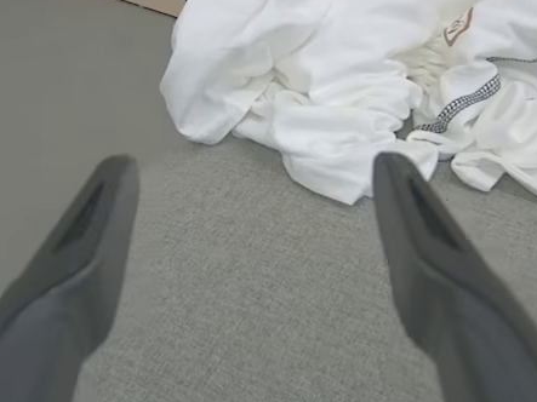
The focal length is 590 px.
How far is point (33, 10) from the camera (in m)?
1.453
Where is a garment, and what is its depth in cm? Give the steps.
Location: (284, 75)
Endpoints: (166, 71), (405, 73)
Span in pixels = √((405 - 166)² + (73 - 71)²) = 239 px
Real span ≈ 14.7 cm
Distance = focal length × real span / span in pixels = 590 × 14.7 / 239 = 36.3 cm
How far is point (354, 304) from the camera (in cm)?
26.9
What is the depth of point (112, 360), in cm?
25.4
